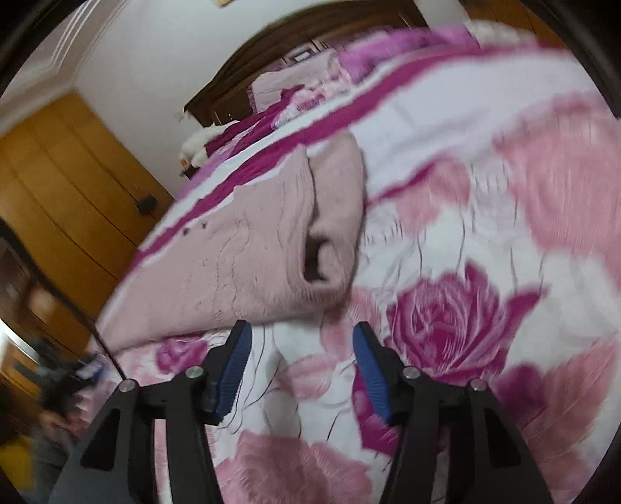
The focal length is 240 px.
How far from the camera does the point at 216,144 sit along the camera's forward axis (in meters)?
1.480

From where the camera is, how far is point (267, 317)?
0.156 meters

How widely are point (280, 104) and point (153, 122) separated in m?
1.748

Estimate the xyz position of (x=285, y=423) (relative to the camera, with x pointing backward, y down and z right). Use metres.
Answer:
(-0.103, 0.082, -0.007)

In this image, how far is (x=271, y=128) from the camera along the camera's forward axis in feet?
2.147

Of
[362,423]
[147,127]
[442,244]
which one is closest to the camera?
[362,423]

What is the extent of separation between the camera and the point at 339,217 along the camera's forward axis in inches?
6.69

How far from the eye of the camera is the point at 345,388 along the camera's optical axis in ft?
0.339

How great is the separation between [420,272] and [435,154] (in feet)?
0.331

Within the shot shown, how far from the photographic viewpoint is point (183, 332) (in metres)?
0.216

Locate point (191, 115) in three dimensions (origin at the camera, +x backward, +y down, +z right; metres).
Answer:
(-1.676, -1.351, -0.966)

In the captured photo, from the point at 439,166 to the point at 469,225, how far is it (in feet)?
0.180

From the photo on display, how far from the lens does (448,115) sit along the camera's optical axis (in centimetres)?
15.3

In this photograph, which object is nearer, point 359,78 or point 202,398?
point 202,398

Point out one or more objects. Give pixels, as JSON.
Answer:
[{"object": "black cable", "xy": [105, 349]}]

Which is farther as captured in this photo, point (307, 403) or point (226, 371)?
point (307, 403)

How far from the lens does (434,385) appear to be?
62mm

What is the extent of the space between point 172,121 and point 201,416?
8.061 ft
